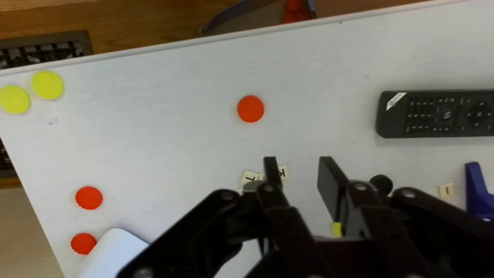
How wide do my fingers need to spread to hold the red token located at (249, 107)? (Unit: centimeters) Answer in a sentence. For the red token located at (249, 107), the width is 3.2 cm.
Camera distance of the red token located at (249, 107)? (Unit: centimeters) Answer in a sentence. The range from the camera to the red token located at (249, 107) is 33.9 cm.
